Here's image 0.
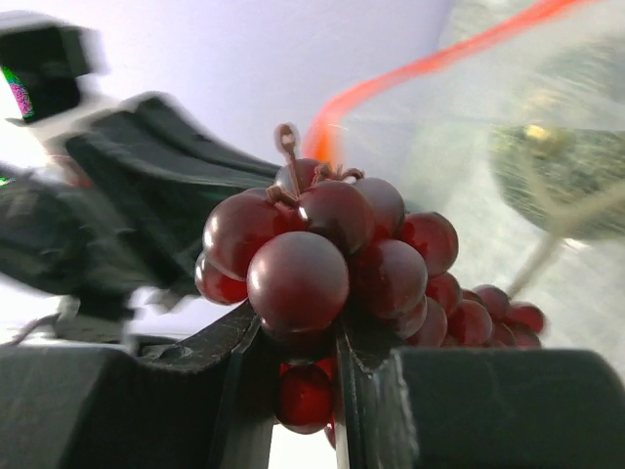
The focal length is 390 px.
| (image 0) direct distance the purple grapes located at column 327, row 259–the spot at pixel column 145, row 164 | 12 cm |
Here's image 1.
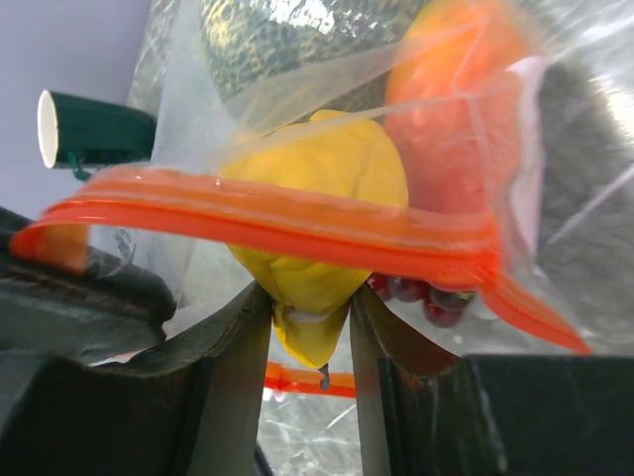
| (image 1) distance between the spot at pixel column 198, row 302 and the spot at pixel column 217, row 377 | 39 cm |
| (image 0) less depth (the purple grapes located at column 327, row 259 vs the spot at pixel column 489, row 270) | the purple grapes located at column 327, row 259 |
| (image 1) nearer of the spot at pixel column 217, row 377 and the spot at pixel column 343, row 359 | the spot at pixel column 217, row 377 |
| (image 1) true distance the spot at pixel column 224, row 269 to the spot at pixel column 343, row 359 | 17 cm |
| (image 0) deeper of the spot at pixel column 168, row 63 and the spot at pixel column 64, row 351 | the spot at pixel column 168, row 63 |
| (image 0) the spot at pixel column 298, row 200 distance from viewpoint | 11 cm |
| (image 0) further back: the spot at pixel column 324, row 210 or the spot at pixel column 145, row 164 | the spot at pixel column 145, row 164 |
